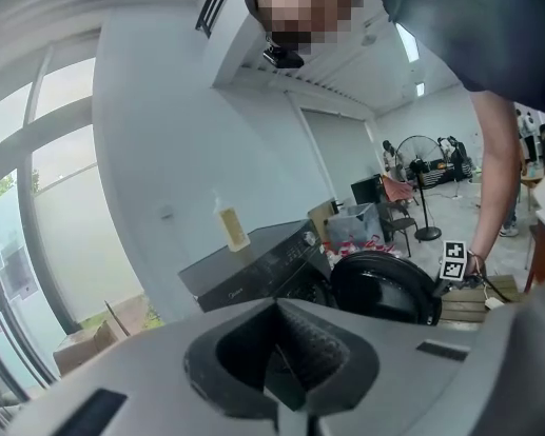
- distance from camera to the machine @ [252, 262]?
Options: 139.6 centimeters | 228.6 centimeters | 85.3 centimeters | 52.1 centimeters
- 52.1 centimeters
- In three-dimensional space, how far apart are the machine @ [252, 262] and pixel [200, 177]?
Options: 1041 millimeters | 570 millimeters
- 1041 millimeters
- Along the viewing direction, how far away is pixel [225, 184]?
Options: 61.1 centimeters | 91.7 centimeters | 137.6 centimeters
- 137.6 centimeters
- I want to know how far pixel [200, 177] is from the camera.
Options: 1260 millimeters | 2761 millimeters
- 1260 millimeters
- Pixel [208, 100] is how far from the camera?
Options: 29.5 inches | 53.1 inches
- 53.1 inches
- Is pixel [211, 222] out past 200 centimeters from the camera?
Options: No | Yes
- No
